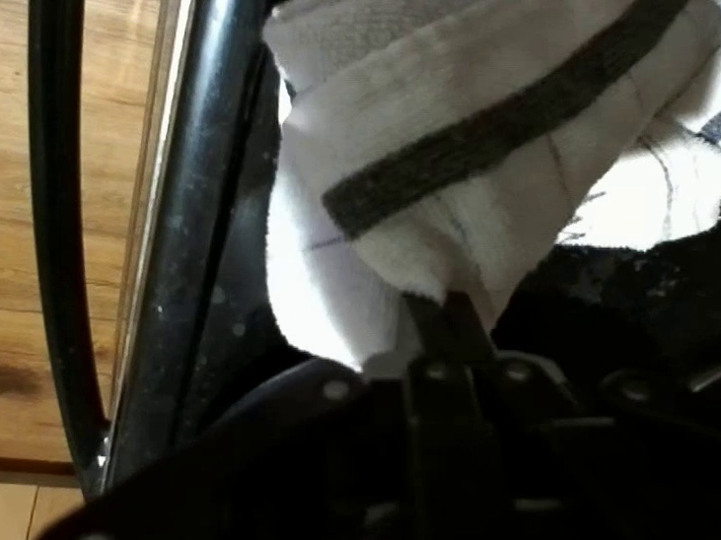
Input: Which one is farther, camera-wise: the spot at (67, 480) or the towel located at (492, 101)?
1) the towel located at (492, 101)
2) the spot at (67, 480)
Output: 2) the spot at (67, 480)
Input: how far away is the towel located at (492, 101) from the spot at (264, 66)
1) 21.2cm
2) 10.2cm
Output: 2) 10.2cm
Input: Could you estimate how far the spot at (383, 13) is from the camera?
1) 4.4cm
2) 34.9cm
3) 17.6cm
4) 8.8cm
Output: 3) 17.6cm
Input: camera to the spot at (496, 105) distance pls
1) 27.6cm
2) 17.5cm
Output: 2) 17.5cm
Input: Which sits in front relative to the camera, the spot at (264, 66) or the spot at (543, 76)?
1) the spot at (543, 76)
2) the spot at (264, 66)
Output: 1) the spot at (543, 76)
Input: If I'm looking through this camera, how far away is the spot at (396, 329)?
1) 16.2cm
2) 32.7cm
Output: 1) 16.2cm
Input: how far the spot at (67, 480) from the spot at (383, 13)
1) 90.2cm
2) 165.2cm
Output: 2) 165.2cm
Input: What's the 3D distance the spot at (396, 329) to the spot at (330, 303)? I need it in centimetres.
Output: 2.3cm.
